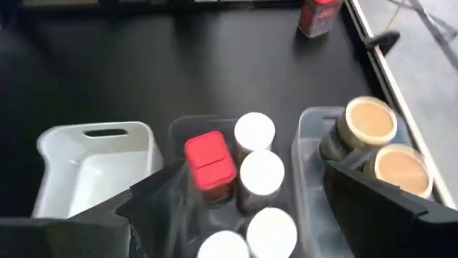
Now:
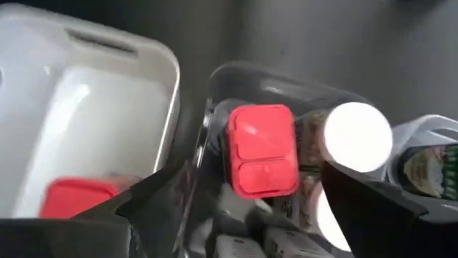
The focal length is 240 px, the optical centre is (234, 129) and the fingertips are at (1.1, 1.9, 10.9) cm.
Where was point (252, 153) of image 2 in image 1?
[202, 162]
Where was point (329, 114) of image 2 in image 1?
[235, 124]
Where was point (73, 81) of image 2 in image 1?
[89, 166]
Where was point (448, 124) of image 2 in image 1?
[326, 111]
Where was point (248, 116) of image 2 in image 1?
[195, 143]
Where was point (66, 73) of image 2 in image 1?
[84, 162]
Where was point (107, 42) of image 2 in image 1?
[108, 131]
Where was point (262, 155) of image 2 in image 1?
[209, 161]
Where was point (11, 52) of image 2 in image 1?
[54, 153]
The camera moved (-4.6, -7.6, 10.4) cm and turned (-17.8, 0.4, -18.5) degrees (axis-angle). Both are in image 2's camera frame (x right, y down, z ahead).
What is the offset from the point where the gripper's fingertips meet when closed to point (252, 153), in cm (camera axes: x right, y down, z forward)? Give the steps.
Same point in image 1: (202, 162)
Lens distortion: small
Without the rotation = (202, 162) rotated by (17.8, -0.4, 18.5) degrees = (203, 76)
Parallax in y = 76 - 153 = -77 px
Pixels from centre = 76 - 129 = -53 px
Depth = (focal length * move down - pixels from centre * move ahead) / parallax = (240 * (-7.6) - (-53) * 10.4) / (-77) = (-1824 - (-551.2)) / (-77) = -1272.8 / (-77) = 16.5 cm
Right of the camera = (x - centre x) * depth / focal length = (252 - 234) * 16.5 / 240 = 1.2 cm
Down from the camera = (y - centre y) * depth / focal length = (153 - 129) * 16.5 / 240 = 1.6 cm
From the fingertips = (right, down, depth) - fingertips = (1.2, 1.6, 16.5) - (1.1, 1.9, 10.9) = (0.1, -0.3, 5.6) cm
Between the fingers? no
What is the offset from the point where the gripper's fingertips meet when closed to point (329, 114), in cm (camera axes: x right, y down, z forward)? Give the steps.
Same point in image 1: (235, 124)
Lens distortion: small
Without the rotation = (235, 124) rotated by (17.8, -0.4, 18.5) degrees = (247, 48)
Parallax in x = 247 - 329 = -82 px
Pixels from centre = 247 - 234 = 13 px
Depth = (focal length * move right - pixels from centre * move ahead) / parallax = (240 * (-4.6) - 13 * 10.4) / (-82) = (-1104 - 135.2) / (-82) = -1239.2 / (-82) = 15.1 cm
Right of the camera = (x - centre x) * depth / focal length = (329 - 234) * 15.1 / 240 = 6.0 cm
Down from the camera = (y - centre y) * depth / focal length = (114 - 129) * 15.1 / 240 = -0.9 cm
From the fingertips = (right, down, depth) - fingertips = (6.0, -0.9, 15.1) - (1.1, 1.9, 10.9) = (4.9, -2.8, 4.2) cm
Between the fingers? no
